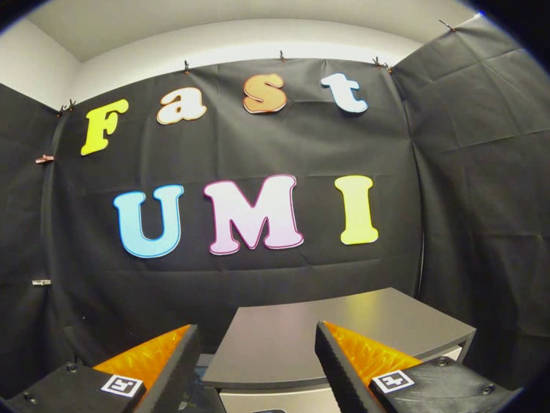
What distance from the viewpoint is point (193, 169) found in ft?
2.978

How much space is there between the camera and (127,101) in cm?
96.7

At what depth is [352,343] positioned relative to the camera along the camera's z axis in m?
0.101

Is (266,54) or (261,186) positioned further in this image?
(266,54)

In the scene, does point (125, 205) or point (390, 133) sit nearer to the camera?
point (125, 205)

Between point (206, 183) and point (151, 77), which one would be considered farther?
point (151, 77)

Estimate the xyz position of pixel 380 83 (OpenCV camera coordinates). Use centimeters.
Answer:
(57.1, -76.7, 103.6)

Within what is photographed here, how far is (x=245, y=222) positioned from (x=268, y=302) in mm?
354

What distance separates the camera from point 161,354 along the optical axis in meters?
0.085

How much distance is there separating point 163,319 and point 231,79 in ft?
4.152

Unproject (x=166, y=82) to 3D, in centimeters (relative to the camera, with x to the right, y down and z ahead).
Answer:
(-53.9, -76.1, 99.6)

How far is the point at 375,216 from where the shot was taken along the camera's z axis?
89.9 cm

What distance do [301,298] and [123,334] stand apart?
80.3 cm

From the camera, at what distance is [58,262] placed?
766 millimetres

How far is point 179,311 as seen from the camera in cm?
79.0

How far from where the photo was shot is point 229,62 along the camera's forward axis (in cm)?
103.1

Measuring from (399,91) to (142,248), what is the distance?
1494 mm
